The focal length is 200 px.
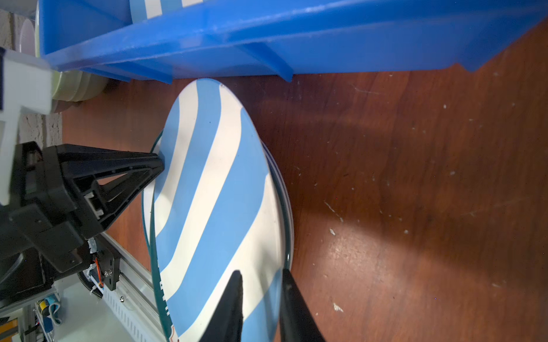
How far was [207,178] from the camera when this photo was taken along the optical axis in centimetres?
15.2

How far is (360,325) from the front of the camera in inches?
5.99

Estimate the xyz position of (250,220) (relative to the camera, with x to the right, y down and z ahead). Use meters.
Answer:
(-0.014, 0.027, 0.113)

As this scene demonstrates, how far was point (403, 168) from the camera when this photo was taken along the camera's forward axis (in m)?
0.133

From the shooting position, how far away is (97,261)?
35.9cm

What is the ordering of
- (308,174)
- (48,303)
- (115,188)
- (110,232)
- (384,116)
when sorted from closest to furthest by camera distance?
1. (384,116)
2. (308,174)
3. (115,188)
4. (110,232)
5. (48,303)

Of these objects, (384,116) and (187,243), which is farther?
(187,243)

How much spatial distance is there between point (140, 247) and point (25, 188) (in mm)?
209

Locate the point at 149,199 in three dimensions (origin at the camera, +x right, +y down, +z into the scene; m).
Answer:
(-0.148, 0.031, 0.226)

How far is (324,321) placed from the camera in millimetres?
165

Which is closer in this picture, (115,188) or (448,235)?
(448,235)

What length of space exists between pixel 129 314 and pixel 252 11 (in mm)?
451

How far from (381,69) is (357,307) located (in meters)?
0.157

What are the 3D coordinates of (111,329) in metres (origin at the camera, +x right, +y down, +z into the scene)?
(-0.315, 0.290, 0.366)

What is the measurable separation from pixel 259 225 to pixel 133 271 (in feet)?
1.116

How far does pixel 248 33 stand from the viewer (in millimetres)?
75

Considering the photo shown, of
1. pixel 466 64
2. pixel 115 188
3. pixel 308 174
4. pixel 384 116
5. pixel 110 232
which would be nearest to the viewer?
pixel 466 64

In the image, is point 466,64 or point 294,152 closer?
point 466,64

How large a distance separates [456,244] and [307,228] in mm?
90

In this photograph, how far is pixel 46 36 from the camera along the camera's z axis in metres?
0.184

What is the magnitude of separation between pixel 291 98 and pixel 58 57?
21.3 centimetres

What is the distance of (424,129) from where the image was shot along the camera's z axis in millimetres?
127

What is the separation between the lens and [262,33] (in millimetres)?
74
